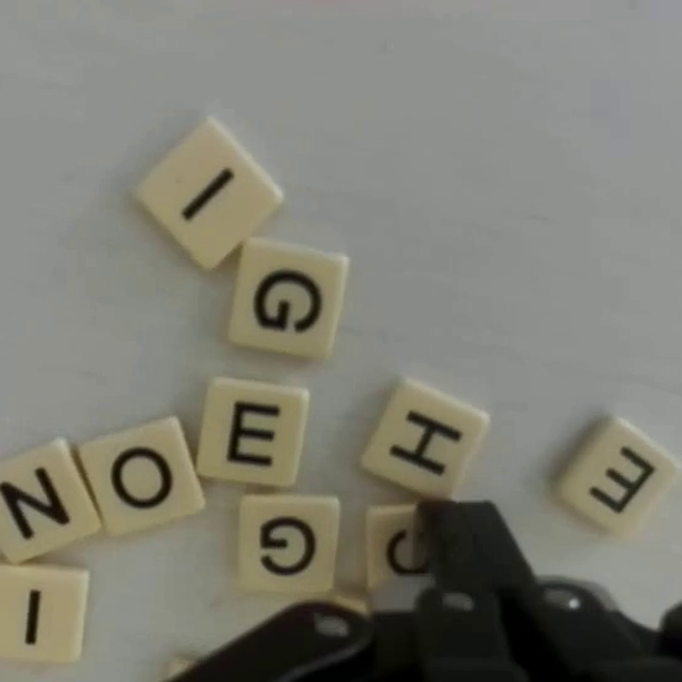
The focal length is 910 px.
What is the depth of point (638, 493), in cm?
17.4
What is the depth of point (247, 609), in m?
0.175
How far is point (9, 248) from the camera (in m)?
0.154
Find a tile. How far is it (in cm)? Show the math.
Location: (209, 193)
Opposite edges: (169, 152), (249, 237)
Span in pixels = √((249 - 169)² + (237 - 152)²) = 117 px
Actual span ≈ 1.9 cm
Depth = focal length · actual span / span in pixels = 910 · 1.9 / 117 = 14.8 cm
